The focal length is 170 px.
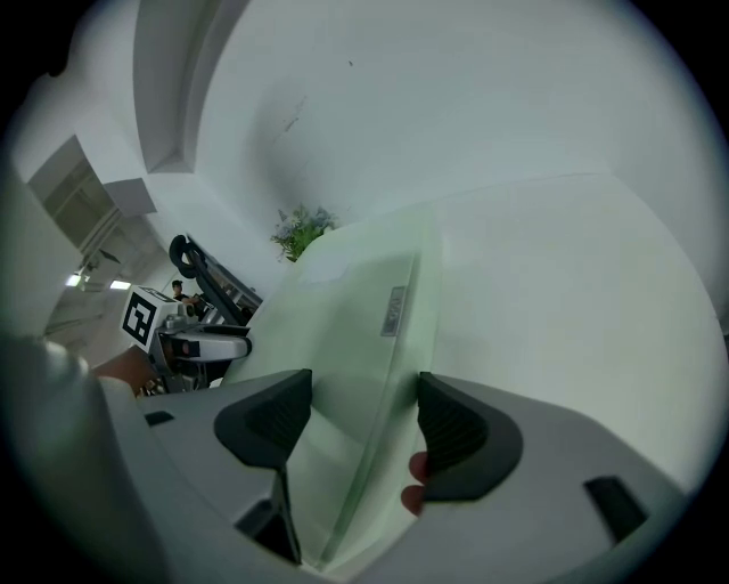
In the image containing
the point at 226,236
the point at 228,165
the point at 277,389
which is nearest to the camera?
the point at 277,389

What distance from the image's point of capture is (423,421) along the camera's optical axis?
0.076 metres

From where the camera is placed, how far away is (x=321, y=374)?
0.334 ft

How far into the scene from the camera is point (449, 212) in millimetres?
249

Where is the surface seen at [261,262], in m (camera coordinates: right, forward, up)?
(-0.489, 0.736, 0.117)

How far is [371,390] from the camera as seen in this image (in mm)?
83

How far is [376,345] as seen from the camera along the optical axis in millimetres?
98

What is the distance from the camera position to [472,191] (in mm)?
246

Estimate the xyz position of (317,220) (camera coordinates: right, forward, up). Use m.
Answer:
(-0.123, 0.418, 0.173)

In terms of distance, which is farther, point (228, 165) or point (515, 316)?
point (228, 165)

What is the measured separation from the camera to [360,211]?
386mm

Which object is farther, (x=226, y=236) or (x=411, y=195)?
(x=226, y=236)

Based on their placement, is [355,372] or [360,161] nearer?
[355,372]

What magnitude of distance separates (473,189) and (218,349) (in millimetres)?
433

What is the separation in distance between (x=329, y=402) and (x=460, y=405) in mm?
74

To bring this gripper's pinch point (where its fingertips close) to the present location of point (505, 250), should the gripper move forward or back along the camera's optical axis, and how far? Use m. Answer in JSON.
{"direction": "forward", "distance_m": 0.055}

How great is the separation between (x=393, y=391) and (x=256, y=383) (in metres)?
0.066

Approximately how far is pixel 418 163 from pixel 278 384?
0.345 m

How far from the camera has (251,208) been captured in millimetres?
530

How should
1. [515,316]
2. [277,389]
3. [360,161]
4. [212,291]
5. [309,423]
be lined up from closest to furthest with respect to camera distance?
[277,389], [309,423], [515,316], [360,161], [212,291]

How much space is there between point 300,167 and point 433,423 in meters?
0.479

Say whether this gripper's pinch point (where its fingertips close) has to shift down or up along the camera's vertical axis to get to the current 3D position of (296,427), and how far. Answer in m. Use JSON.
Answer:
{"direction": "down", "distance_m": 0.021}

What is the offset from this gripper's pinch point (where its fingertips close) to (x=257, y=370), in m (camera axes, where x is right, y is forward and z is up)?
(-0.083, 0.016, -0.016)

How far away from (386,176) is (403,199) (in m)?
0.056

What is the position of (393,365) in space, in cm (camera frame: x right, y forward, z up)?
(1.5, 8.6, -4.1)

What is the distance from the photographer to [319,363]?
0.107 meters

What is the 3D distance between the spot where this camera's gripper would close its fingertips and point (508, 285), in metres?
0.161
